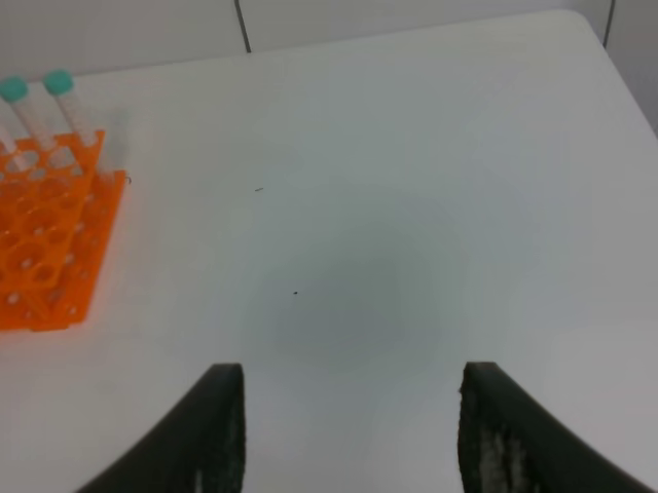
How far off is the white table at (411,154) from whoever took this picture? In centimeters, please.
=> 54.5 cm
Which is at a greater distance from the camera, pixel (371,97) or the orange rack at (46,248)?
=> Pixel (371,97)
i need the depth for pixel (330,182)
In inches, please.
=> 21.0 in
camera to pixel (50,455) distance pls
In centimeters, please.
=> 40.3 cm
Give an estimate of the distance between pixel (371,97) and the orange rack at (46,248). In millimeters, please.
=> 325 mm
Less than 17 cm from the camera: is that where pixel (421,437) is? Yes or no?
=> No
